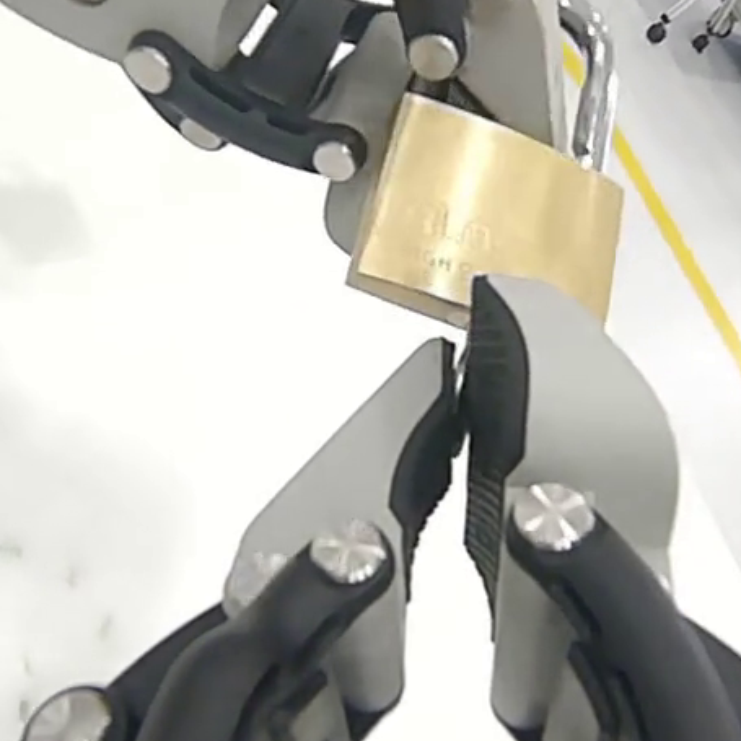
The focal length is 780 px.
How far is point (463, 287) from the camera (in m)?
0.12
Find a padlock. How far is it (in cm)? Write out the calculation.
Position in the image: (464, 197)
Endpoints: (376, 187), (613, 272)
Apparent size = sqrt((613 - 376)**2 + (272 - 187)**2) = 252 px
True size ~ 4.4 cm
Depth = focal length * true size / apparent size = 780 * 4.4 / 252 = 13.6 cm
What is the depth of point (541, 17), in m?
0.12
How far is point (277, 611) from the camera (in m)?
0.08
